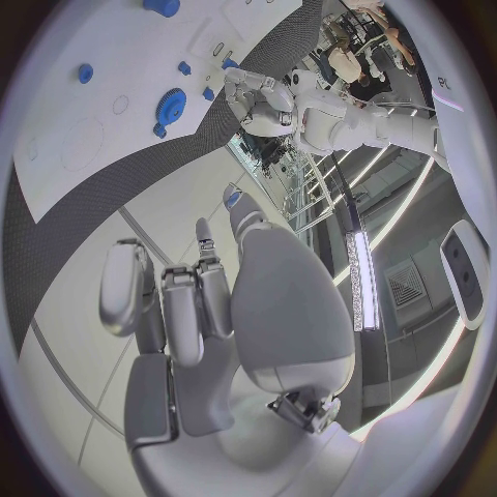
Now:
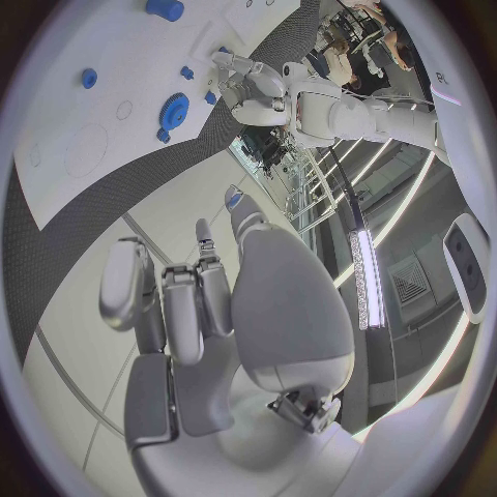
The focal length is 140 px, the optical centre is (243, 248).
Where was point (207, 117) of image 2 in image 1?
[205, 113]
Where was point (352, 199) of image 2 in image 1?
[350, 201]
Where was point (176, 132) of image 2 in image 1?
[173, 127]
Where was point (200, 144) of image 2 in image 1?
[198, 140]
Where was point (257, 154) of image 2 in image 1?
[256, 153]
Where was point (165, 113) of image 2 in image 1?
[161, 108]
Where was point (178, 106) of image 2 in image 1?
[175, 101]
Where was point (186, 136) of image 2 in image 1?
[184, 131]
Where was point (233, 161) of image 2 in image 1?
[231, 158]
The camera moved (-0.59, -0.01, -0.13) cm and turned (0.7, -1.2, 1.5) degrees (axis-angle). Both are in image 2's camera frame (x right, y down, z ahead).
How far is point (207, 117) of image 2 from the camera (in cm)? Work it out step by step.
Match in image 1: (205, 113)
Lens distortion: too large to triangulate
Depth by eye ~ 30.8 cm
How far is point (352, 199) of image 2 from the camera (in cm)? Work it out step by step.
Match in image 1: (350, 201)
Lens distortion: too large to triangulate
Depth by eye ~ 58.5 cm
